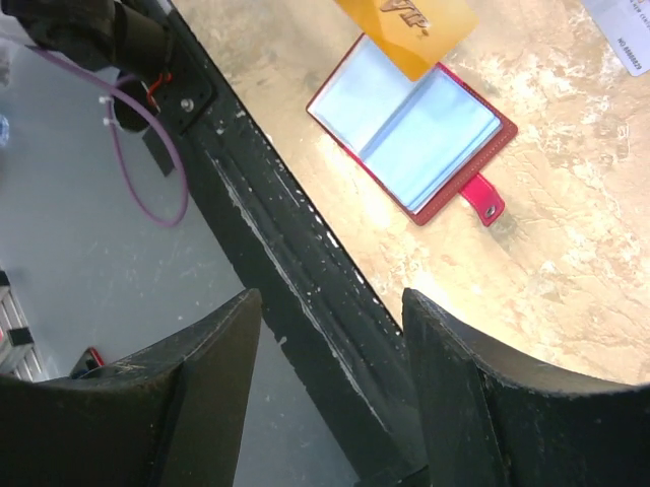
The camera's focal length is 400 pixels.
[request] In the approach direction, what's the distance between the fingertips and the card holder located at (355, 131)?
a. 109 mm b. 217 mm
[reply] b.
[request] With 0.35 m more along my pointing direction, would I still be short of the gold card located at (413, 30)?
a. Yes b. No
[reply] b.
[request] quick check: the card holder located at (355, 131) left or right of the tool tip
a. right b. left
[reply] a.
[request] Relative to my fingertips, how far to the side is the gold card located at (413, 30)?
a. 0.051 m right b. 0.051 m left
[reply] a.
